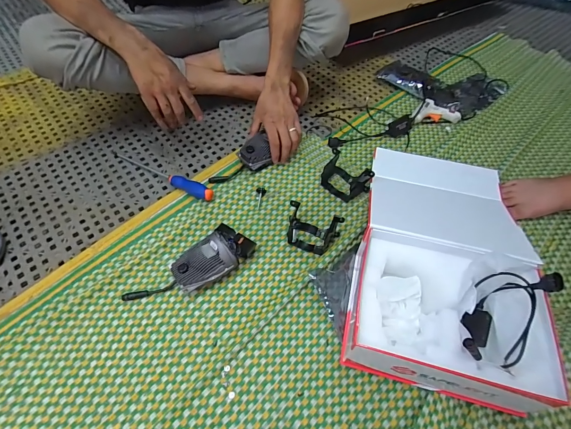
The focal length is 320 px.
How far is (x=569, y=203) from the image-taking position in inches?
26.62

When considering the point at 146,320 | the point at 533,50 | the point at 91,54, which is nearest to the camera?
the point at 146,320

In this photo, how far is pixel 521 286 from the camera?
49.7cm

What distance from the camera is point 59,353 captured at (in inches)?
20.78

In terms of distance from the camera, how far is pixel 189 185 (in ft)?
2.306

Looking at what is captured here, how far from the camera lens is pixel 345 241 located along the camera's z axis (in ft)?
2.080

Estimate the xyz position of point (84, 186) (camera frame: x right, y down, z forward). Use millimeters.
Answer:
(-456, -63, 723)

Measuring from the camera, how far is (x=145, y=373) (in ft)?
1.685

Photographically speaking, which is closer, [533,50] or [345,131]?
[345,131]

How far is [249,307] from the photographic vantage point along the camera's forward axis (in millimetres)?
577

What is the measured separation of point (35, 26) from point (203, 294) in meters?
0.589

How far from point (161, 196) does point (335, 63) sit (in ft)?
2.257

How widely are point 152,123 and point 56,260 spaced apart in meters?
0.411

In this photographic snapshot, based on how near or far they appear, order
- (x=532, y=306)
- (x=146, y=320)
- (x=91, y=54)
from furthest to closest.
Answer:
(x=91, y=54) → (x=146, y=320) → (x=532, y=306)

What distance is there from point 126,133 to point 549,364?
0.959 metres

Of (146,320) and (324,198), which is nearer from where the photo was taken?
(146,320)

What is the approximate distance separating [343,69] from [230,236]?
2.315ft

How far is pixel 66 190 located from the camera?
0.716 metres

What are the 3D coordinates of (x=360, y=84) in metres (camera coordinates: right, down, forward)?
(0.228, -0.395, 0.963)

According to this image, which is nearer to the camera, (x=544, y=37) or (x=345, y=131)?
(x=345, y=131)

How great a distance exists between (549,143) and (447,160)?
0.961 ft

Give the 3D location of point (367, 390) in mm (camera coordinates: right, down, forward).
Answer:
(130, 281, 509)

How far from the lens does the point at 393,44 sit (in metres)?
1.084
